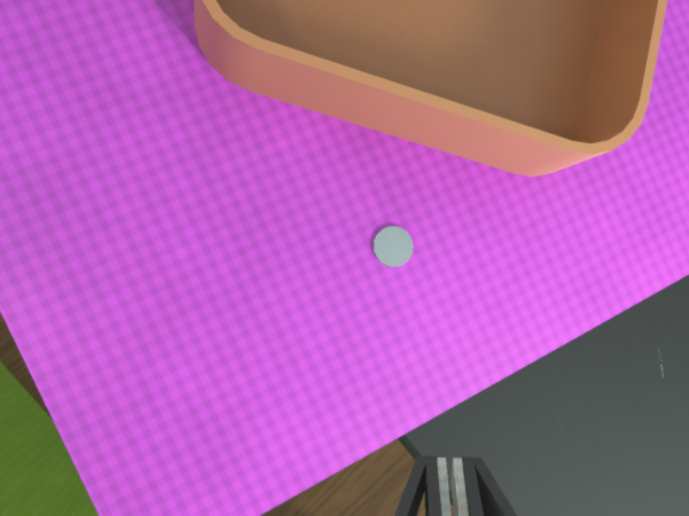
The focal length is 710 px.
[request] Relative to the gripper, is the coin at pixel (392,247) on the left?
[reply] yes
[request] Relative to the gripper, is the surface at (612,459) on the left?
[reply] no
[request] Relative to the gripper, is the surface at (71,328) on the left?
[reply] yes
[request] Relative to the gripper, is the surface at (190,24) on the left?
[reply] yes
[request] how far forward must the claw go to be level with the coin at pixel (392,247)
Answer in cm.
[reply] Approx. 28 cm.
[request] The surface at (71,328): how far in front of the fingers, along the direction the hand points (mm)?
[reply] Still 225 mm.
